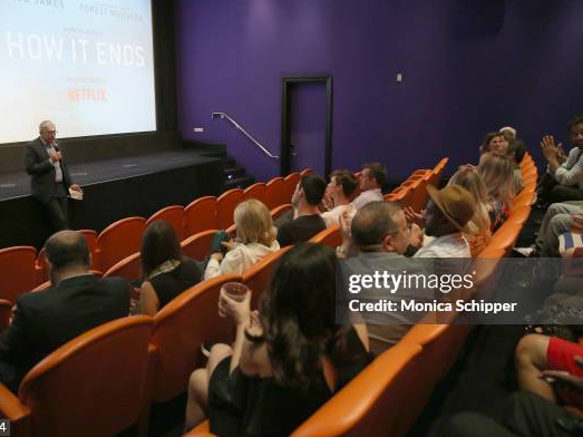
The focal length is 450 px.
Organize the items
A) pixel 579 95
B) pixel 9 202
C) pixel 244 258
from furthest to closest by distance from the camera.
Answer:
pixel 579 95, pixel 9 202, pixel 244 258

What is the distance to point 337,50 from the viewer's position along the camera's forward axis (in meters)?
7.70

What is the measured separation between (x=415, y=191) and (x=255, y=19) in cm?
541

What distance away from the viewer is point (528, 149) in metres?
6.99

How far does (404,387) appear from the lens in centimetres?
117

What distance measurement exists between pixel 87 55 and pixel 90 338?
6604 millimetres

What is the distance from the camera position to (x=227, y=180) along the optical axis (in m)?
8.30

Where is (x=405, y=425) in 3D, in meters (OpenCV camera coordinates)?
(0.39, 0.71, 1.57)

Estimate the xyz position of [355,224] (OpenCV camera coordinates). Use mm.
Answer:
(250, 24, 1798)

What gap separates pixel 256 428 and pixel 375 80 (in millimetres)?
7120

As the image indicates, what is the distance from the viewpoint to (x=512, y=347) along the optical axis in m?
2.49

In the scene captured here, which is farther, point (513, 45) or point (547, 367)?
point (513, 45)

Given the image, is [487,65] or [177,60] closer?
[487,65]

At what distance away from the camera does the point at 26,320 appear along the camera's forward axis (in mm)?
1570

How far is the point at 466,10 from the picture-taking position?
6849 mm

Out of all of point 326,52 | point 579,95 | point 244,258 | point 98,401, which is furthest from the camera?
point 326,52

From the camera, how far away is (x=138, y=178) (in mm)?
5737

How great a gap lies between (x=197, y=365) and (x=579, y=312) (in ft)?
5.43

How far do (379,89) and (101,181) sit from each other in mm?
4675

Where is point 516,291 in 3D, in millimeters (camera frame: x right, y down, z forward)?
(1397, 453, 2868)

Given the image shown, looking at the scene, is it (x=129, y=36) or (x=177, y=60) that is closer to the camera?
(x=129, y=36)

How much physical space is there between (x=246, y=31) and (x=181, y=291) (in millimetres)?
7297

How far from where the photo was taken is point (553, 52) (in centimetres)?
659
